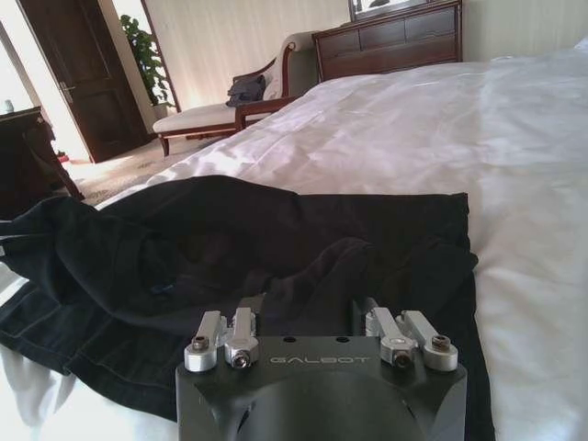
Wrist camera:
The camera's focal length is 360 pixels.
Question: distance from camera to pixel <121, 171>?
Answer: 3.81 m

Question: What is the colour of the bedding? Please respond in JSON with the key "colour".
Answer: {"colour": "white"}

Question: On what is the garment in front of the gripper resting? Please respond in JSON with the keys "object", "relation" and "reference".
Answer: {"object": "garment", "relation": "on", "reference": "bed"}

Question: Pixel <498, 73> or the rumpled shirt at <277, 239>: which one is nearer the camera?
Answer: the rumpled shirt at <277, 239>

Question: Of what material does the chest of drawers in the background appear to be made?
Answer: The chest of drawers appears to be made of wood.

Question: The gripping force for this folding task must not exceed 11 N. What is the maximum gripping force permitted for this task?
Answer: The maximum permitted gripping force is 11 N.

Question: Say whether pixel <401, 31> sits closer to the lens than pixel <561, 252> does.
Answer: no

